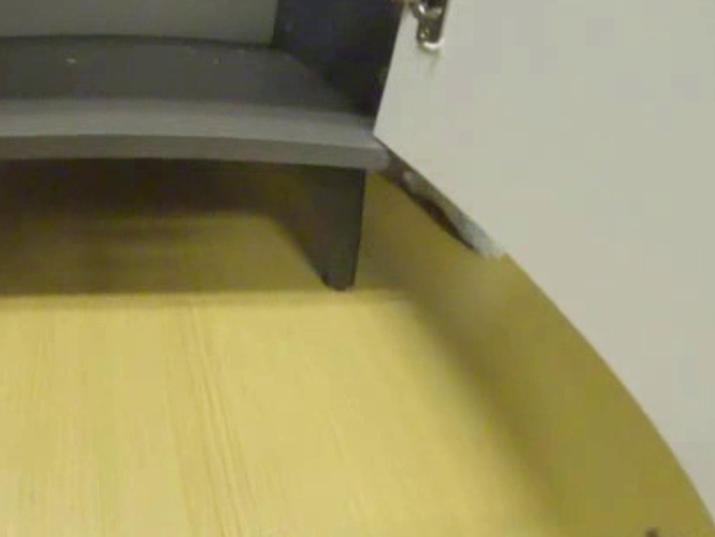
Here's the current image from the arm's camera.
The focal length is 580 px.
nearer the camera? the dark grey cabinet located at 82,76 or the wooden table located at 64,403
wooden table
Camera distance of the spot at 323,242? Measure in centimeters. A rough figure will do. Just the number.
38
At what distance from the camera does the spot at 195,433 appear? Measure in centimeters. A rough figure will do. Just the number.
26
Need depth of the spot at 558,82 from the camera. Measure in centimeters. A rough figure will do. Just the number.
20
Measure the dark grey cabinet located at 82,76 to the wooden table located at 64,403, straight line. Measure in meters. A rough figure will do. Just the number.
0.24
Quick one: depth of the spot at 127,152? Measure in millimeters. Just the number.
266
